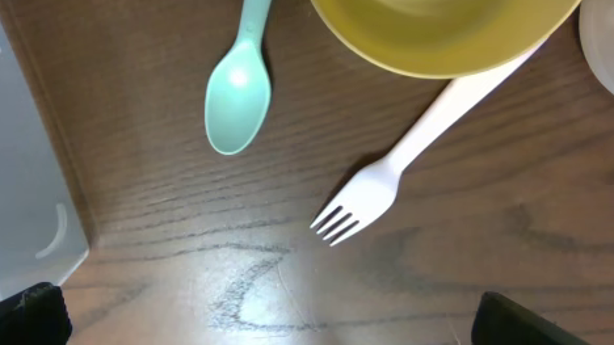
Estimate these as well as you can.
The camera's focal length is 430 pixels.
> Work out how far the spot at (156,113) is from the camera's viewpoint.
roughly 22.6 cm
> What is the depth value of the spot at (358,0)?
roughly 21.1 cm
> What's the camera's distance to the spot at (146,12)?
roughly 21.3 cm
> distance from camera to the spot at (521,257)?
roughly 24.8 cm
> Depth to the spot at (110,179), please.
roughly 23.4 cm
